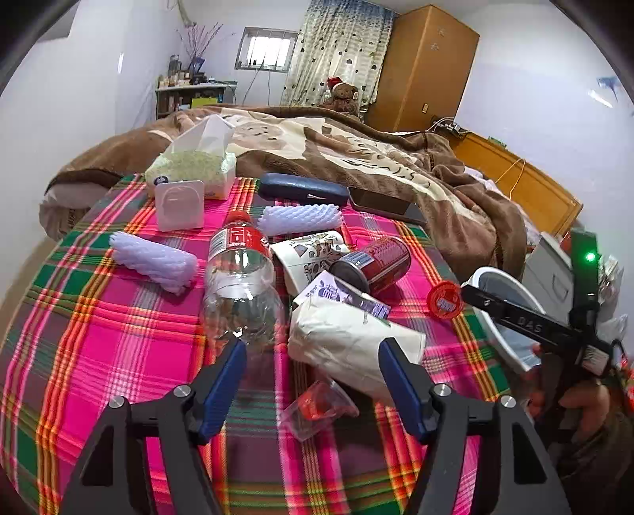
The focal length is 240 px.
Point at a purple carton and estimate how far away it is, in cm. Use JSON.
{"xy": [341, 293], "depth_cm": 20.0}
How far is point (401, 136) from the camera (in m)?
1.414
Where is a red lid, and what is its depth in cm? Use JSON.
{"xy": [445, 300], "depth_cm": 24.3}
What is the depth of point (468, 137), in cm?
135.3
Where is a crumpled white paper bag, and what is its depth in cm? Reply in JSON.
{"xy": [349, 337], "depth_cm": 13.9}
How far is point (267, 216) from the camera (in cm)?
27.3
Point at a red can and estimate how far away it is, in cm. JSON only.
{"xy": [377, 262], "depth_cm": 22.0}
